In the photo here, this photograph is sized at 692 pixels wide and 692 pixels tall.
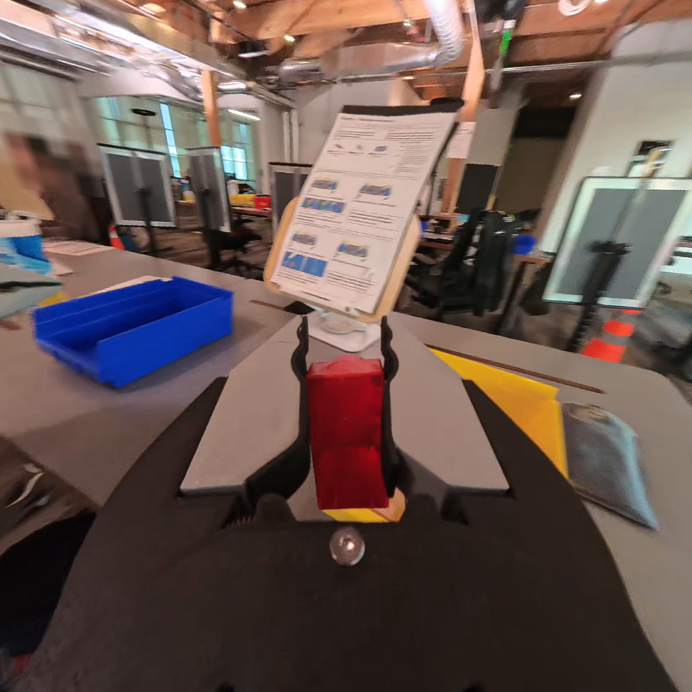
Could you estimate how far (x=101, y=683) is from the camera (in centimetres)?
3.6

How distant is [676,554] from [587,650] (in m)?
0.488

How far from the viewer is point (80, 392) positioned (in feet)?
1.631

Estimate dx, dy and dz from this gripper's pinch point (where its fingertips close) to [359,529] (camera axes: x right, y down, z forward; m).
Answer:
(0.003, 0.047, -0.101)

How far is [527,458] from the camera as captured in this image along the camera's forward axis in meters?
0.069

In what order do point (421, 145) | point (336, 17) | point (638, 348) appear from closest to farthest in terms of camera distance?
point (421, 145) → point (638, 348) → point (336, 17)

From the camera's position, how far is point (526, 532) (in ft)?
0.181

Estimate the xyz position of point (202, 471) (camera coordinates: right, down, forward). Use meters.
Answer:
(-0.032, 0.028, 0.065)

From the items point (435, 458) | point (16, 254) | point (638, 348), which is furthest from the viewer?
point (638, 348)

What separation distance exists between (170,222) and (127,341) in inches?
47.66

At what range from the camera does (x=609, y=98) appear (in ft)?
15.412

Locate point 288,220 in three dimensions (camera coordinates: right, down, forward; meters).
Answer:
(-0.137, -0.302, 0.697)

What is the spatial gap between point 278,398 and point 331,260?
581mm

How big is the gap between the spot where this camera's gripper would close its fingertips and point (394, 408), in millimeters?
79

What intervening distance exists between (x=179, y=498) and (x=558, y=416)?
43.2cm

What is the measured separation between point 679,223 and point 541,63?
657.4 cm

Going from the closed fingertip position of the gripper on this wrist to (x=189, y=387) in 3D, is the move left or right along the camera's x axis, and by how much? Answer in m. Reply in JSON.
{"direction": "left", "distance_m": 0.284}

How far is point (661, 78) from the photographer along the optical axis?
438.5 centimetres

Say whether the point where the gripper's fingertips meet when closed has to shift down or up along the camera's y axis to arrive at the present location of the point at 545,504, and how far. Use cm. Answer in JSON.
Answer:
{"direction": "down", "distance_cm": 4.7}

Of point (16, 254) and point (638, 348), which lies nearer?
point (16, 254)

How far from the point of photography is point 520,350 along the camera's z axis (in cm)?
73.1

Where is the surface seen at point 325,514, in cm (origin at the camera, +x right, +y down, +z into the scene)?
(-2.4, 19.9, 34.3)

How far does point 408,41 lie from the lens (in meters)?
4.508

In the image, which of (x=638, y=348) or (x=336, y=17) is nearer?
(x=638, y=348)

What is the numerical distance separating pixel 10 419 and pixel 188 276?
0.742 m

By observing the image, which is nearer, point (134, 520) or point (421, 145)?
point (134, 520)

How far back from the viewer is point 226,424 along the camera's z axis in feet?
0.252
